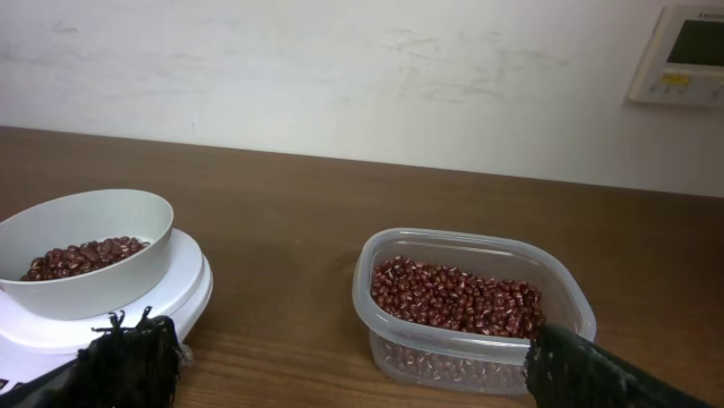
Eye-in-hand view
From the camera's perspective on the wrist, up or down to point at the scale @ [41, 340]? Use a full sentence.
Answer: The gripper, to aim squarely at the scale @ [41, 340], must move in the image down.
how far left or right do the fingers have to go to be in line with the bowl @ [94, 215]
Measure in millimeters. Use a full sentence.
Answer: Measured left/right from the fingertips, the bowl @ [94, 215] sits 230 millimeters left.
Which direction and how far sideways to align the fingertips with the scale @ [41, 340] in millimeters? Use a full sentence.
Answer: The lateral shift required before the jaws line up with the scale @ [41, 340] is 213 millimeters left.
Depth to the bowl @ [94, 215], please. Measure in millimeters. Use a full sentence.
Answer: From the viewpoint of this photo, the bowl @ [94, 215] is 314 millimeters away.
How far is the scale @ [41, 340] beyond where the jaws currently end, along the gripper axis in millimeters? Use a full sentence.
Answer: For the fingertips to be even with the scale @ [41, 340], the arm must advance 110 millimeters.
